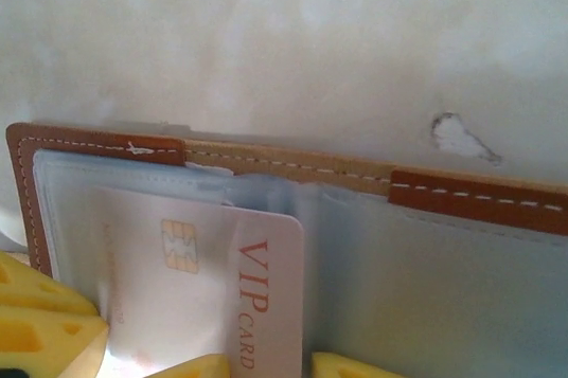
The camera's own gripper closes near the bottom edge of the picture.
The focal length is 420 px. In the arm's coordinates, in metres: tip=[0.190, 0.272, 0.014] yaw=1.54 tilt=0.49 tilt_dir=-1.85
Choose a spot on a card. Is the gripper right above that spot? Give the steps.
Card: at (194, 295)
Going straight down, the gripper lands at: (270, 372)
Offset right in the image ≈ -0.017 m
Offset up in the image ≈ 0.016 m
Image right, in the arm's axes = (cos(yaw), sin(yaw)) = (cos(1.54), sin(1.54)) = (0.031, 1.000)
Image up, in the arm's axes = (-sin(yaw), cos(yaw)) = (-1.000, 0.031)
Move = offset right × image right + offset up × image up = -0.017 × (0.031, 1.000) + 0.016 × (-1.000, 0.031) = (-0.017, -0.017) m
Target = tip + move = (0.190, 0.272) + (-0.017, -0.017) = (0.173, 0.255) m
Distance to move = √((-0.017)² + (-0.017)²) = 0.024 m
Lined up (within 0.02 m)? 0.024 ≥ 0.02, so no
